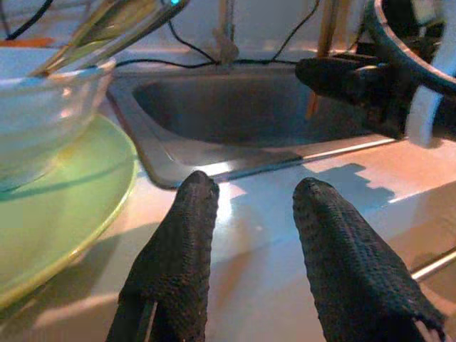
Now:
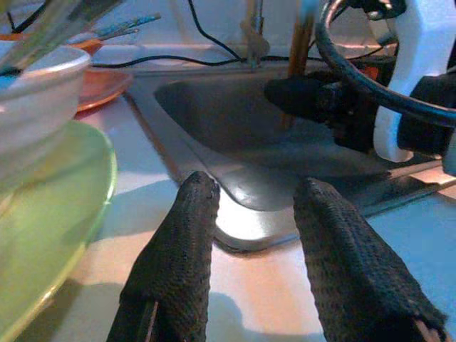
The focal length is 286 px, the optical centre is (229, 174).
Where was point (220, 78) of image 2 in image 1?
[195, 79]
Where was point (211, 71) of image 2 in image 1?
[189, 73]
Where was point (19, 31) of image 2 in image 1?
[14, 38]
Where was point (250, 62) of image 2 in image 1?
[224, 64]
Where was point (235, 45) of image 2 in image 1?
[210, 49]
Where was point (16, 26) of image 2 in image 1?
[11, 32]
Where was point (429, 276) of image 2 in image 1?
hidden
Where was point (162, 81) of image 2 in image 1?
[141, 82]
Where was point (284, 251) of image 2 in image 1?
hidden
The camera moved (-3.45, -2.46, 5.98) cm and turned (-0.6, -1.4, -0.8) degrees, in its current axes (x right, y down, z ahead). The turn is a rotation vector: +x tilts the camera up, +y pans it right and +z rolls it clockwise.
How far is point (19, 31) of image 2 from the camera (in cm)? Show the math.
In image 1: (14, 38)
Lens distortion: small
With the camera's turn undone = (14, 38) rotated by (0.6, 1.4, 0.8) degrees = (26, 34)
Disparity in x = 26 - 19 = 7 px, too small to triangulate
Depth: about 36.9 cm
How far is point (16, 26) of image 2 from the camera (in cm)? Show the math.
In image 1: (11, 32)
Lens distortion: small
With the camera's turn undone = (11, 32) rotated by (0.6, 1.4, 0.8) degrees = (23, 28)
Disparity in x = 23 - 16 = 7 px, too small to triangulate
Depth: about 38.7 cm
